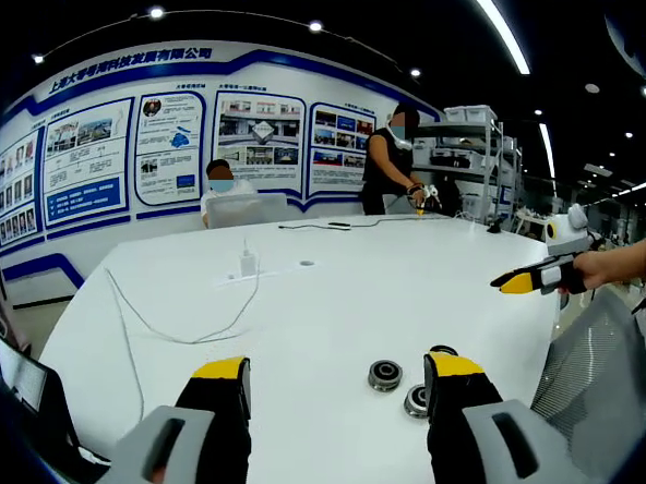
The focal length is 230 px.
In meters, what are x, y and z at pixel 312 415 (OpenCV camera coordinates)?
(-0.014, 0.188, 0.198)

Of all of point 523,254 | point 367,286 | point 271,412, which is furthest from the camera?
point 523,254

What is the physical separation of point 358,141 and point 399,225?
1873 mm

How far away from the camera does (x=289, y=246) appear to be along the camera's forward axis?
0.785 m

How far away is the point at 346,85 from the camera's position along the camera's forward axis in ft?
7.720

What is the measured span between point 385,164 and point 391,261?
1.030 meters

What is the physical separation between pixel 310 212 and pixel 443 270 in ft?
7.028

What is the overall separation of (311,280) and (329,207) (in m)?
2.276

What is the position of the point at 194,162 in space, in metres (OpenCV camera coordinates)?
(-1.185, -0.736, 1.804)

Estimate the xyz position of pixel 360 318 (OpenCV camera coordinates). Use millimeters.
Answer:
(66, 136, 388)

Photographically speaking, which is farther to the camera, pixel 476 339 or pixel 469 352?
pixel 476 339

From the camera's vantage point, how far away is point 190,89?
153.2cm

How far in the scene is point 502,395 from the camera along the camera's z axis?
0.594ft

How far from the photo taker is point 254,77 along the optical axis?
181.5 cm

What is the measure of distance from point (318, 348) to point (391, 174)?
1.395 metres

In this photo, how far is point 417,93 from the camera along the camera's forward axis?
2968 mm

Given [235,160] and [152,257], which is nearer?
[152,257]

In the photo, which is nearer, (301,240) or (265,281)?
(265,281)

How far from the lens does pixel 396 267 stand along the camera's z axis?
623mm

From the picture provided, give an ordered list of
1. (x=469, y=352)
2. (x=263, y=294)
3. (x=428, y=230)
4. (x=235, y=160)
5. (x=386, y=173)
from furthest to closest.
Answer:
(x=235, y=160) > (x=386, y=173) > (x=428, y=230) > (x=263, y=294) > (x=469, y=352)

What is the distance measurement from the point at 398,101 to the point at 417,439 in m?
3.642

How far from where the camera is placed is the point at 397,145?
1.582 metres

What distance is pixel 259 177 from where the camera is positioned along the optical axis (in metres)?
2.198
